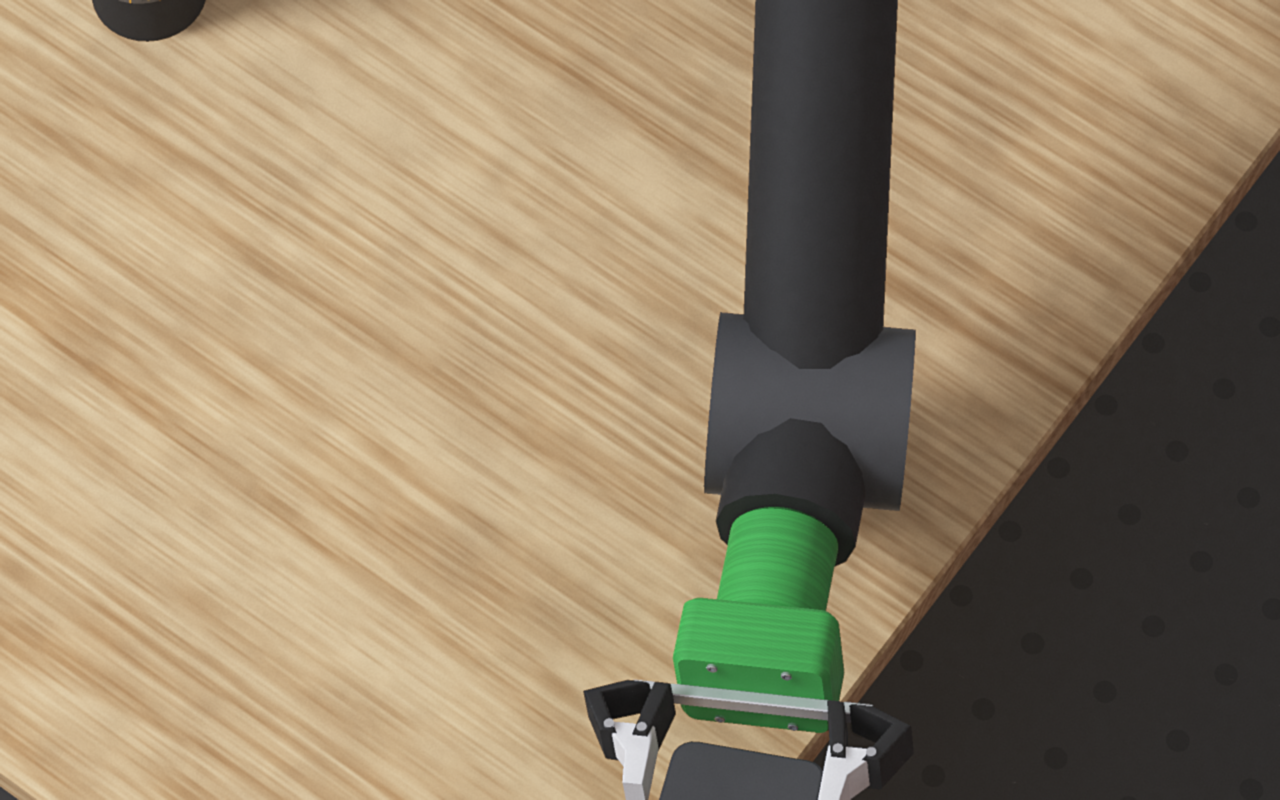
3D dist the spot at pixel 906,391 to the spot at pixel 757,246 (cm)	10
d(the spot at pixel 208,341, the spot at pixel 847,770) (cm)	44
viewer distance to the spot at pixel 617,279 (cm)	230
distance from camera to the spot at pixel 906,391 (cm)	213
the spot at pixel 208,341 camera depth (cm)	228
